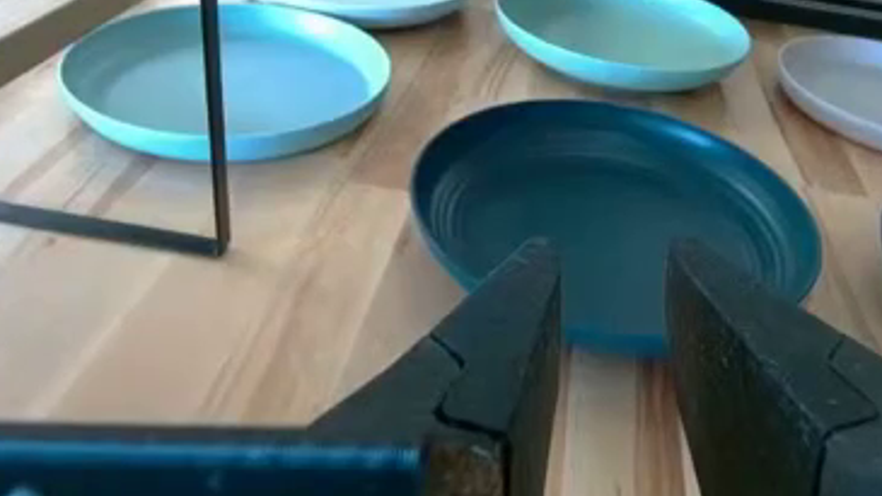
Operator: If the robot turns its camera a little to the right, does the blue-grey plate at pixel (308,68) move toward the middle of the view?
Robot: no
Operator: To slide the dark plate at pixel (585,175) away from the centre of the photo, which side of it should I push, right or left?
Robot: left
